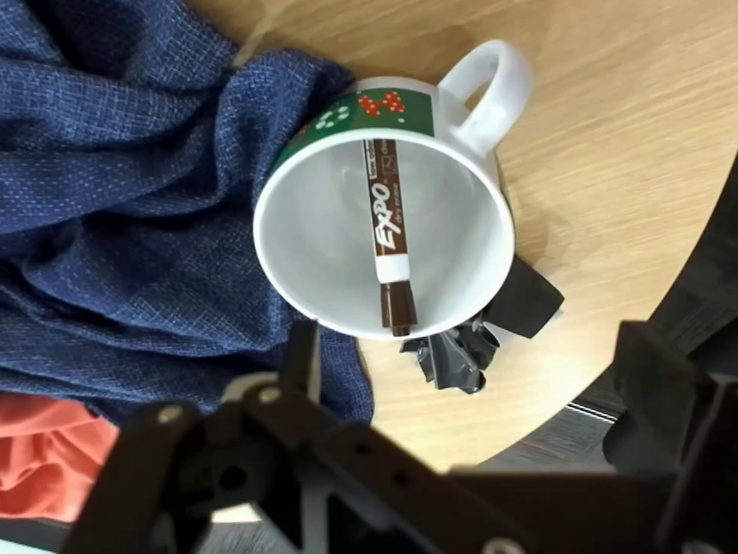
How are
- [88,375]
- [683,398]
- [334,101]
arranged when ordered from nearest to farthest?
[683,398], [334,101], [88,375]

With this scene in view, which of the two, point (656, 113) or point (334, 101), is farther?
point (656, 113)

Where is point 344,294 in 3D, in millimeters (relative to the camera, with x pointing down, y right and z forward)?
(9, -13, 296)

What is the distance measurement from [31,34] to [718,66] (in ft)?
1.076

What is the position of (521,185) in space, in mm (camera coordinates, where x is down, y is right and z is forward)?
(-53, 88, 330)

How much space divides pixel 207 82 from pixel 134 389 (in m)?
0.203

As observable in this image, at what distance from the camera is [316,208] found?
30.2cm

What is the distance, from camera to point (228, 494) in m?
0.114

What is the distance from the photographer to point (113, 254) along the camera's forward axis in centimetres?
31.3

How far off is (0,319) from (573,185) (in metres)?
0.361

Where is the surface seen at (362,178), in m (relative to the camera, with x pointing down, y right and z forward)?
(-0.056, -0.004, 0.321)

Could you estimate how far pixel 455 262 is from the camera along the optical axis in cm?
29.7

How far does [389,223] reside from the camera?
0.918 ft

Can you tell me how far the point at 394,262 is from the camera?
281 millimetres

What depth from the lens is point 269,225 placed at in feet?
0.862

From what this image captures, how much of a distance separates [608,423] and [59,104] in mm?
1656

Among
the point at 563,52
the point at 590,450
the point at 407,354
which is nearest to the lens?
the point at 563,52

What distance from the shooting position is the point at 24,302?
0.345m

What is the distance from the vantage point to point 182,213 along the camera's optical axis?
12.76 inches

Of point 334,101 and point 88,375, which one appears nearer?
point 334,101

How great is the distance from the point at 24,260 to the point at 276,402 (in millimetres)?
282

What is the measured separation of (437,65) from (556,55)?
0.058 metres

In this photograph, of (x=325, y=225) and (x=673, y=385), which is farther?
(x=325, y=225)
